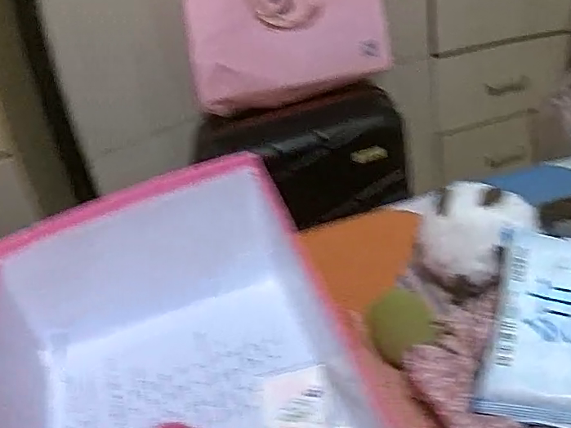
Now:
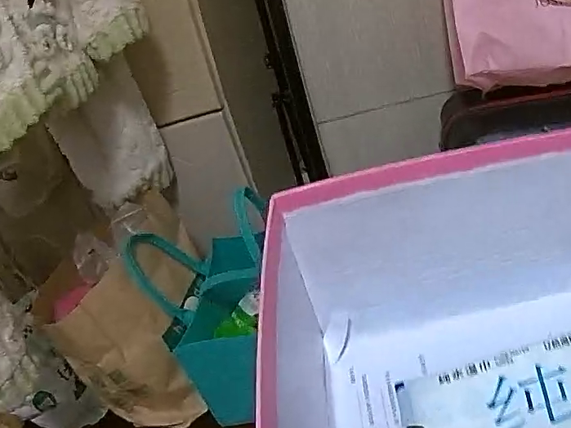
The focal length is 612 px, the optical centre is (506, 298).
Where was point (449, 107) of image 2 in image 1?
[200, 132]
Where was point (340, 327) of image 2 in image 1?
[54, 341]
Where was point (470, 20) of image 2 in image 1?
[207, 51]
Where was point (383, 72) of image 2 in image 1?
[140, 106]
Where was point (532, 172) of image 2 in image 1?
[163, 207]
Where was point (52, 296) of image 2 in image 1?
out of view
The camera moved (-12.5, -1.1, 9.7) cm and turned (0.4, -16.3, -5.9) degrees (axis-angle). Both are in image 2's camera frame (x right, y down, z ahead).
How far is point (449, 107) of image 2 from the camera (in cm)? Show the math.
In image 1: (200, 132)
Lens distortion: too large to triangulate
Depth ≈ 92.9 cm
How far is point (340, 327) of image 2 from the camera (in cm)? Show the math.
In image 1: (54, 341)
Lens distortion: too large to triangulate
Depth ≈ 33.8 cm
